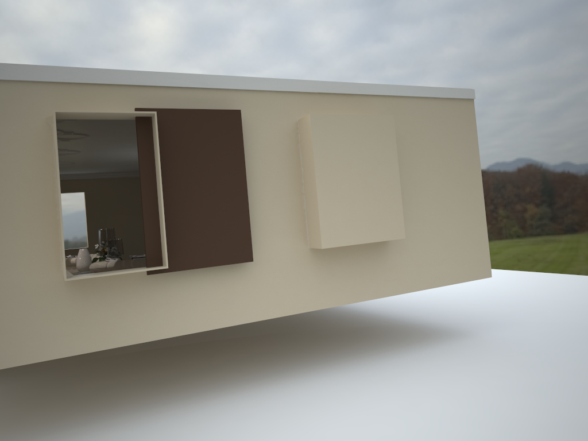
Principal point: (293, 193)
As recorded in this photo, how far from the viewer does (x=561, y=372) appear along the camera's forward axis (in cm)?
486

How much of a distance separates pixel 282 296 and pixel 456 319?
11.4 ft

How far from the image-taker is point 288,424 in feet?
13.9

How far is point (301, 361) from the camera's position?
5.98m

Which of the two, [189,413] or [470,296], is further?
[470,296]

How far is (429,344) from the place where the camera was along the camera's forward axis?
20.4 ft

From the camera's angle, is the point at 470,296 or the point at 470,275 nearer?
the point at 470,275

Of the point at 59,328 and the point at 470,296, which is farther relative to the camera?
the point at 470,296

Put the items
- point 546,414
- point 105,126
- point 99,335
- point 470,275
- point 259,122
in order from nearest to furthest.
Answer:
point 546,414 < point 99,335 < point 259,122 < point 470,275 < point 105,126

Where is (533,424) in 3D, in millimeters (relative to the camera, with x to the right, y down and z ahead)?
(1801, 1738, 3819)

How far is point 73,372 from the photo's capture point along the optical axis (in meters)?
6.37

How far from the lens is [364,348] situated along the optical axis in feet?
20.7

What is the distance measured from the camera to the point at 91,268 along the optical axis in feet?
22.3

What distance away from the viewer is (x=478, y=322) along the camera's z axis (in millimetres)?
7095

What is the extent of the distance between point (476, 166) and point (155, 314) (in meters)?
4.31

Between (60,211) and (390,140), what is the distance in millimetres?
3353

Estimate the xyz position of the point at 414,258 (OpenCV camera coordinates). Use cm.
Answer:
(140, 75, 592)

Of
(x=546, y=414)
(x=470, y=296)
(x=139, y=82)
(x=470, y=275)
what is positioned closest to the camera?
(x=546, y=414)

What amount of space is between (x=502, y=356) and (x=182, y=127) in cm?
413

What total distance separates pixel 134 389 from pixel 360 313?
4.07m

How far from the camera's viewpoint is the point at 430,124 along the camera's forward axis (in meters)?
6.19

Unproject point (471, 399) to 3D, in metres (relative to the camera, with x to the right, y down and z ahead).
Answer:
(1.54, 1.79, 4.39)

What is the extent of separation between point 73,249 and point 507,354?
32.6 feet
